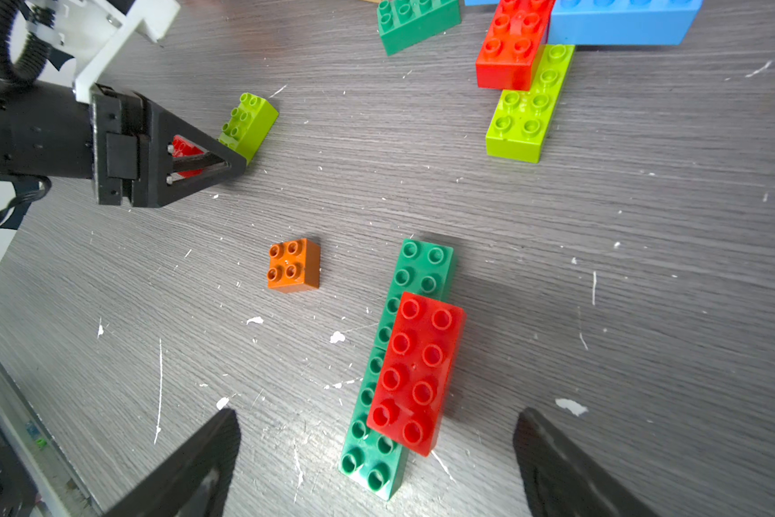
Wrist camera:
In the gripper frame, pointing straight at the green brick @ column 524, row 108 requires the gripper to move up.
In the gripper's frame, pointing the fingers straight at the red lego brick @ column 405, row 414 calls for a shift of 1.0cm right and 4.1cm down.
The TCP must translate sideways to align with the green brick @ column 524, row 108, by 8.3cm right.
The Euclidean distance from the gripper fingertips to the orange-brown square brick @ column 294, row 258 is 14.4cm.
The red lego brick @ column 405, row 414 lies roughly 5.3cm from the fingertips.
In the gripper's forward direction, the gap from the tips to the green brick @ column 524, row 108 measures 13.3cm.
